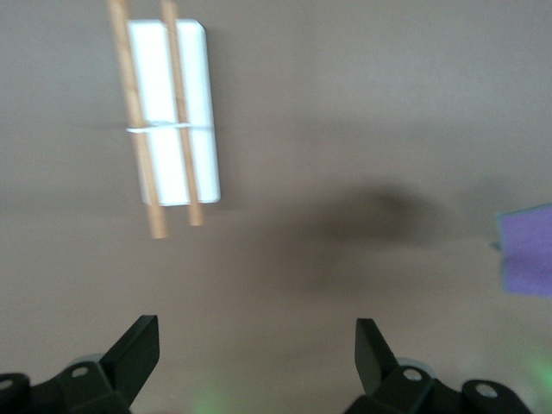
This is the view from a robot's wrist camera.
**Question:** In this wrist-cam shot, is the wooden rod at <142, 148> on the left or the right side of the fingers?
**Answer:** left

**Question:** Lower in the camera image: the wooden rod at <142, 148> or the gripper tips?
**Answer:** the gripper tips

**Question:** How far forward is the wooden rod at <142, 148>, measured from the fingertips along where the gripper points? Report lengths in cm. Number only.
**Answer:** 18.6

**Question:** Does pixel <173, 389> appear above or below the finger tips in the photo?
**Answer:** below

